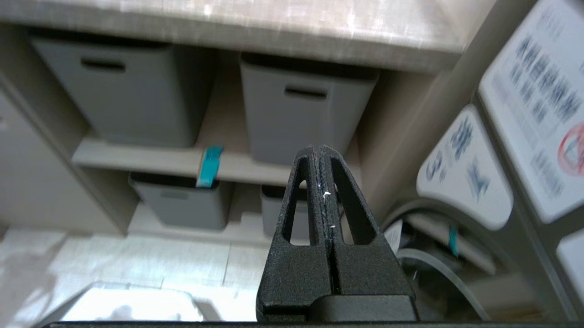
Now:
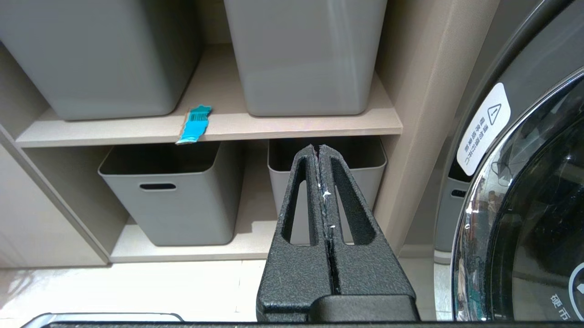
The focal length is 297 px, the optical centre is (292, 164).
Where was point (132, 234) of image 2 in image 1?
[145, 214]
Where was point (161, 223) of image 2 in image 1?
[171, 214]
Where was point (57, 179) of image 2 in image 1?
[96, 181]
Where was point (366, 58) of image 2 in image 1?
[340, 146]
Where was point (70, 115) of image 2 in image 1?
[112, 141]
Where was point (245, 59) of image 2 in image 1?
[254, 133]
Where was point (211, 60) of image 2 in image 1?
[223, 89]
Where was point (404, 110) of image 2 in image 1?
[363, 177]
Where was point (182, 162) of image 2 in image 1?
hidden
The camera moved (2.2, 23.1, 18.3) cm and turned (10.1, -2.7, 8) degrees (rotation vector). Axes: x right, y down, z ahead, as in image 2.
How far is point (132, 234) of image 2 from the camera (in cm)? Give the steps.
Same point in image 1: (145, 214)
Lens distortion: small
Corrected for the turn = (145, 214) rotated by (-10.1, 2.7, -8) degrees = (167, 288)
Shift in y = 288 − 234 = 54 px
Pixels from centre = 288 − 164 = 124 px
Depth = (focal length × move down − pixels from centre × move ahead) / shift = (297 × 23.1 − 124 × 18.3) / 54 = (6860.7 − 2269.2) / 54 = 4591.5 / 54 = 85.0 cm
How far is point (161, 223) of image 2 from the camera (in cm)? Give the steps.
Same point in image 1: (171, 214)
Lens distortion: small
Corrected for the turn = (171, 214) rotated by (-10.1, 2.7, -8) degrees = (193, 285)
Shift in y = 285 − 223 = 62 px
Pixels from centre = 285 − 164 = 121 px
Depth = (focal length × move down − pixels from centre × move ahead) / shift = (297 × 23.1 − 121 × 18.3) / 62 = (6860.7 − 2214.3) / 62 = 4646.4 / 62 = 74.9 cm
